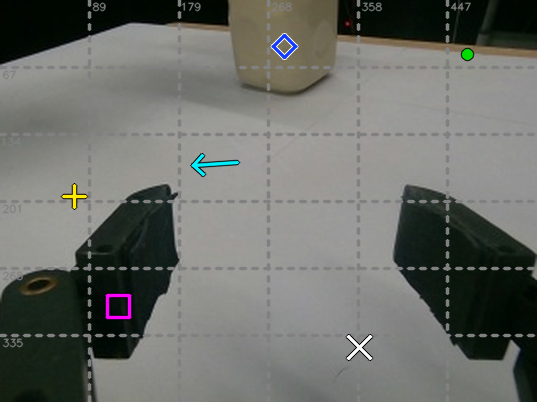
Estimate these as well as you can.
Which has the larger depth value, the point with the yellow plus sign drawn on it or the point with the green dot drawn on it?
the point with the green dot drawn on it
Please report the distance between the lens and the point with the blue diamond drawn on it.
30.4 centimetres
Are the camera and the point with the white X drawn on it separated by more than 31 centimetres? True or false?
false
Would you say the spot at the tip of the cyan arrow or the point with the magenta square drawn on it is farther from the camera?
the spot at the tip of the cyan arrow
